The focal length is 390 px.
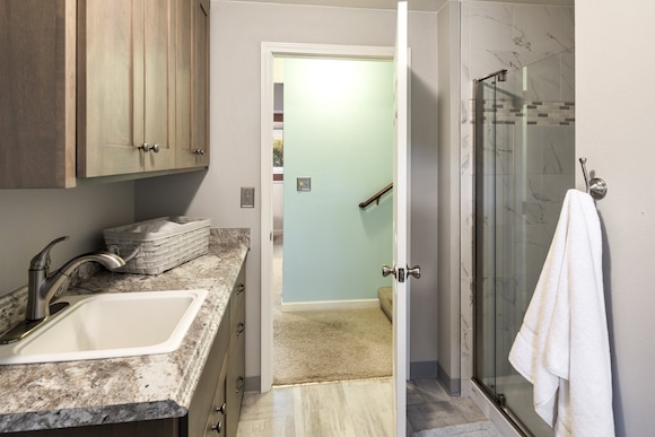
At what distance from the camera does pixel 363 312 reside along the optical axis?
3613 mm

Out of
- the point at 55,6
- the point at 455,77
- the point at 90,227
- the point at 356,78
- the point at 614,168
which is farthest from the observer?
the point at 356,78

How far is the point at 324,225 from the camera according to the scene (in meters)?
3.60

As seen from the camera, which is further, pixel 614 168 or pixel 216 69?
pixel 216 69

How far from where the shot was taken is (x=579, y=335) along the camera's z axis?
36.8 inches

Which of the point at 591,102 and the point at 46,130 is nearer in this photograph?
the point at 46,130

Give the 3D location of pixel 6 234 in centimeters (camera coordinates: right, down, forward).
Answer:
(-93, 5, 115)

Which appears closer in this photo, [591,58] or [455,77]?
[591,58]

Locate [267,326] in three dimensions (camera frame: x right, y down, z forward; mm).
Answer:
(-355, 636, 2327)

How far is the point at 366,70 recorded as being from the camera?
3.48 m

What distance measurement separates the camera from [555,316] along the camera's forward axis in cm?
100

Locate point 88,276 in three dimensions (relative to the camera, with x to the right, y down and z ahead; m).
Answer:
(-0.96, 0.23, 1.59)

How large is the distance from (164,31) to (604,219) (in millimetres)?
1509

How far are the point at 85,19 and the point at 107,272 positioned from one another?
3.74ft

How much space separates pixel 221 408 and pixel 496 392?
148cm

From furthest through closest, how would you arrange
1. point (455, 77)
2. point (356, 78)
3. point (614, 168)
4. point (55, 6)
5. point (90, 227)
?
point (356, 78), point (455, 77), point (90, 227), point (614, 168), point (55, 6)

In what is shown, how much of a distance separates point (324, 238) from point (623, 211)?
2.80 m

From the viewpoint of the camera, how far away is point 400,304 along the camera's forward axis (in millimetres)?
1605

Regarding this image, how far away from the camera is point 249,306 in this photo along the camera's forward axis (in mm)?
2321

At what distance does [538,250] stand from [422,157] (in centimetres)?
85

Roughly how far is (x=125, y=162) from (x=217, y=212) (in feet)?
3.94

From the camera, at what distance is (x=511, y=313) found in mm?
2031

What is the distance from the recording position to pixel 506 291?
2074mm
